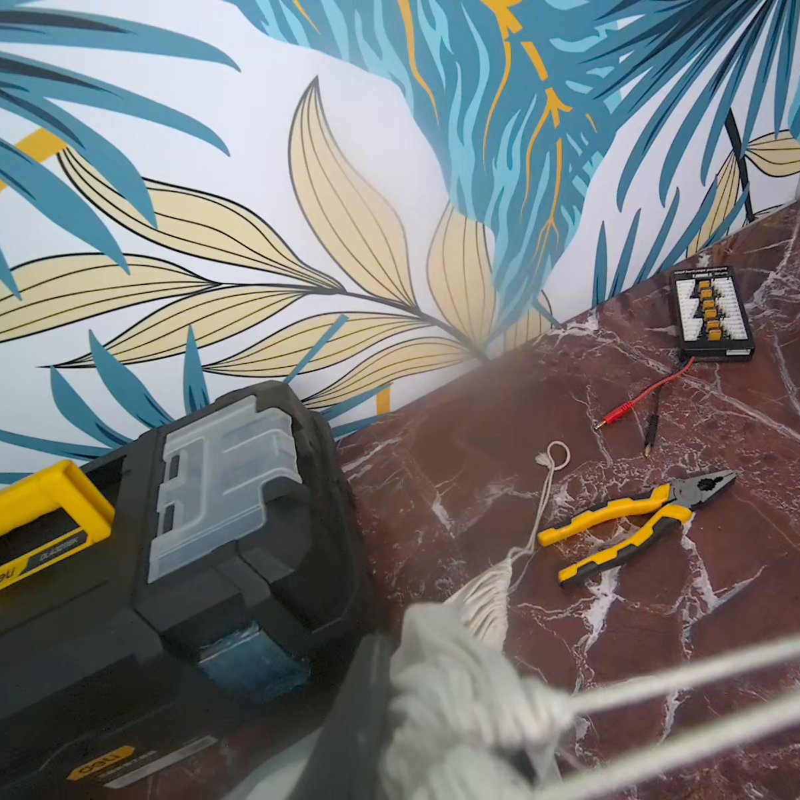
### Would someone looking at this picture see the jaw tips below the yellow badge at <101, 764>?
no

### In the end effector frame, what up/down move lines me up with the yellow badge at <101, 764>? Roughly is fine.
283 millimeters down

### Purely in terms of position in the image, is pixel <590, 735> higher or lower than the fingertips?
lower

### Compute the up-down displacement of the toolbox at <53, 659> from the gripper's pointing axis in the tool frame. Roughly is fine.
163 millimeters down

